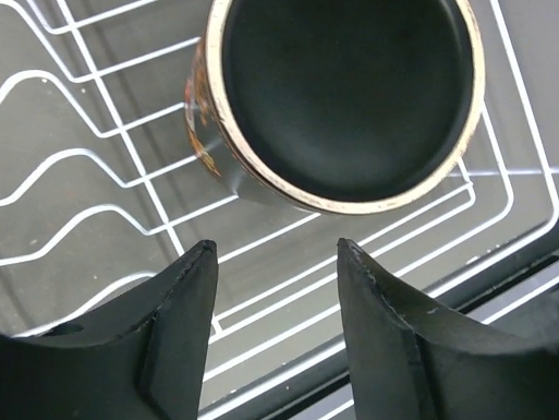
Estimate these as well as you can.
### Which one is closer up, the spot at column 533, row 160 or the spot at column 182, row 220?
The spot at column 182, row 220.

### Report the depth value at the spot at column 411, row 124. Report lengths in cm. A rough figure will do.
14 centimeters.

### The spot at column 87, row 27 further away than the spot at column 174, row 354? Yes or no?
Yes.

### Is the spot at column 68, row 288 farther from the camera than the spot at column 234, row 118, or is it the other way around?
The spot at column 68, row 288.

